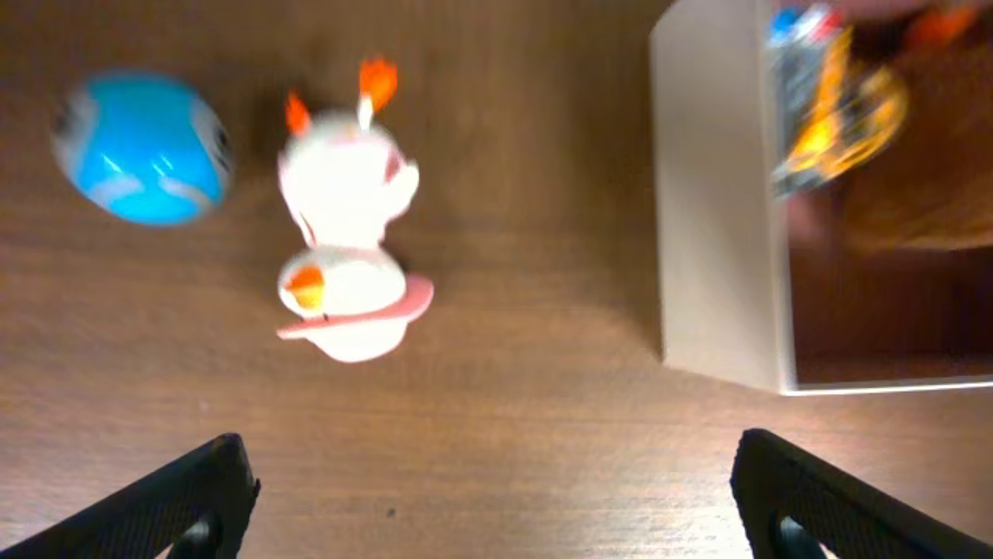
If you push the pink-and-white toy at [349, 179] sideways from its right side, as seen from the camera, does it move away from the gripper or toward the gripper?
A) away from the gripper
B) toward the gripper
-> A) away from the gripper
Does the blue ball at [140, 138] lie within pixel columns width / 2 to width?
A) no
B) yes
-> A) no
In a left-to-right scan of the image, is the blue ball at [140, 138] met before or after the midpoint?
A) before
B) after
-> A) before
